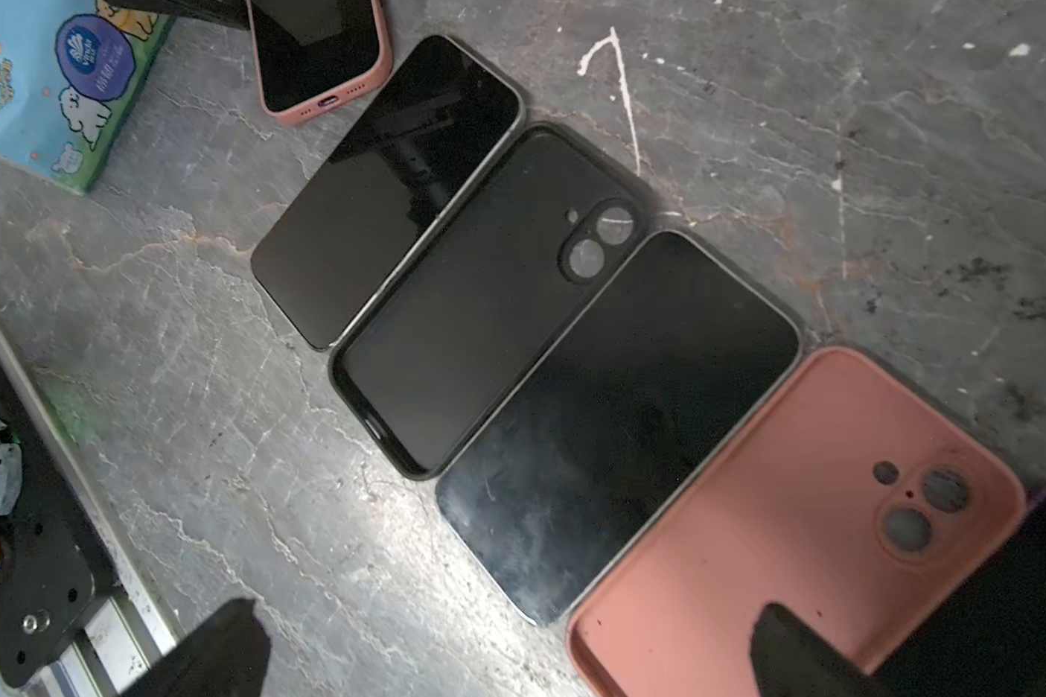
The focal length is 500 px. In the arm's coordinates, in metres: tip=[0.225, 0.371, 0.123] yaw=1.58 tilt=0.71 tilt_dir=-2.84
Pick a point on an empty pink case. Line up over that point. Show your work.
Empty pink case: at (751, 550)
Where the gripper would land: (578, 536)
Error right in the picture ≈ 0.064 m
Error up in the picture ≈ -0.002 m
Picture right, in the arm's axes = (cos(yaw), sin(yaw)) = (cos(1.58), sin(1.58)) = (-0.009, 1.000)
Picture up, in the arm's axes = (-sin(yaw), cos(yaw)) = (-1.000, -0.009)
Move = error right · picture right + error up · picture up = 0.064 · (-0.009, 1.000) + (-0.002) · (-1.000, -0.009) = (0.001, 0.064) m
New position = tip + move = (0.225, 0.371) + (0.001, 0.064) = (0.226, 0.435) m
Length of the move = √(0.001² + 0.064²) = 0.064 m
Lined up before moving (within 0.02 m)? 0.064 ≥ 0.02, so no
